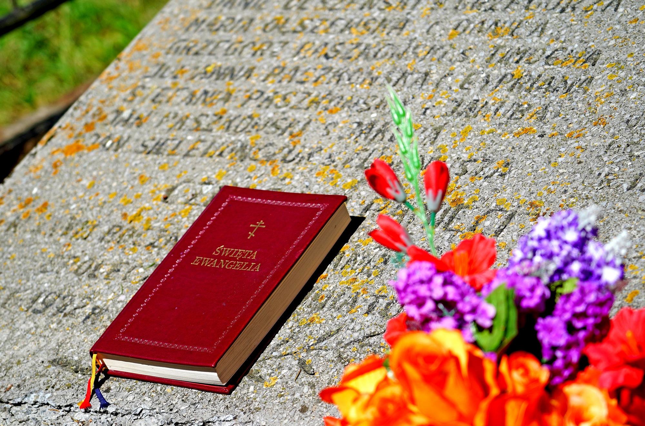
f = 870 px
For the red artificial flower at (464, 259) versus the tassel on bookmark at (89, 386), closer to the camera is the red artificial flower.
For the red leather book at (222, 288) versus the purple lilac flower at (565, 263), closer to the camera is the purple lilac flower.
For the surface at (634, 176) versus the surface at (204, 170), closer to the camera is the surface at (634, 176).
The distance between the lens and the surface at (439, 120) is 958 millimeters.
